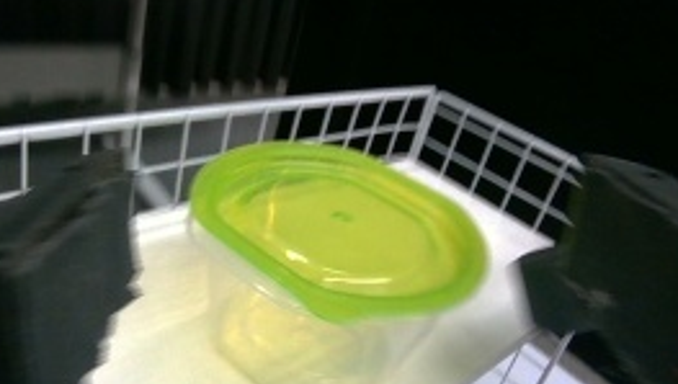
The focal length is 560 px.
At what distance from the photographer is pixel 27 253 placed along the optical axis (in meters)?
0.06

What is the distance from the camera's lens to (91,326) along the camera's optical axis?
7.6cm

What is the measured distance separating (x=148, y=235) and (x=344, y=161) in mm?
100

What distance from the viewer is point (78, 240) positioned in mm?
71

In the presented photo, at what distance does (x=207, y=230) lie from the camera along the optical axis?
0.591 feet

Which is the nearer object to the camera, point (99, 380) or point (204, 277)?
point (99, 380)

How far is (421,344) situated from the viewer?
248 mm

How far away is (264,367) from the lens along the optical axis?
204mm

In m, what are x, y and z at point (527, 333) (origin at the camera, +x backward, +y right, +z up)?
(-0.278, 0.090, -0.068)

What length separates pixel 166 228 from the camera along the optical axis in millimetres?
269

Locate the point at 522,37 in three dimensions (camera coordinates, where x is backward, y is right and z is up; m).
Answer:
(-1.189, 0.382, 0.326)

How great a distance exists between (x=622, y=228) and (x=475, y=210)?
30.0cm

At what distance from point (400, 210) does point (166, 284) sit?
0.10 metres

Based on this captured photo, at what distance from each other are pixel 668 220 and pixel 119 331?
189 mm

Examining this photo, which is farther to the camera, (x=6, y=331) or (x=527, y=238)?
(x=527, y=238)

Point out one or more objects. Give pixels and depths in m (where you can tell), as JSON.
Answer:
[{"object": "tub", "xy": [320, 307], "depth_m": 0.162}, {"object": "lid", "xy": [339, 228]}]

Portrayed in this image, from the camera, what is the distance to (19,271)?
0.06 meters
